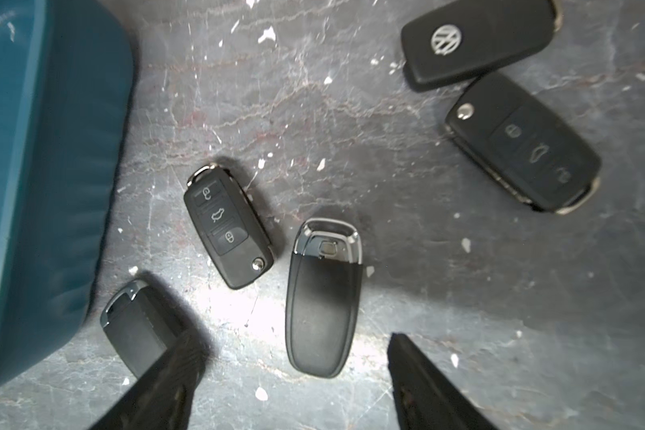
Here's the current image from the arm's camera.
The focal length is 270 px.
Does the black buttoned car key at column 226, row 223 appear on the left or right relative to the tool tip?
left
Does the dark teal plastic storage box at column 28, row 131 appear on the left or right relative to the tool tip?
left
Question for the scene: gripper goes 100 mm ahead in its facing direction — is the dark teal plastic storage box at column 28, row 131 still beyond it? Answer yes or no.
no
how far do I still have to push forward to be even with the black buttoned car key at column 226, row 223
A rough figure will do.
about 7 cm
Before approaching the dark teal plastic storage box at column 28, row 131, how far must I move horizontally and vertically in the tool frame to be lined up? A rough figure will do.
12 cm left, 6 cm up
